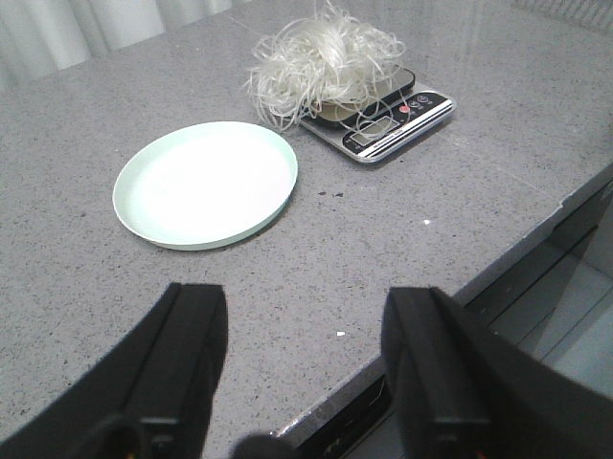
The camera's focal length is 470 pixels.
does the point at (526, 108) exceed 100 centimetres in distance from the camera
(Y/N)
N
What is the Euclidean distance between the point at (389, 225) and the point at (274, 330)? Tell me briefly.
Somewhere around 14.5 centimetres.
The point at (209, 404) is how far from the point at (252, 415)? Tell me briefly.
Roughly 24.7 centimetres in a straight line.
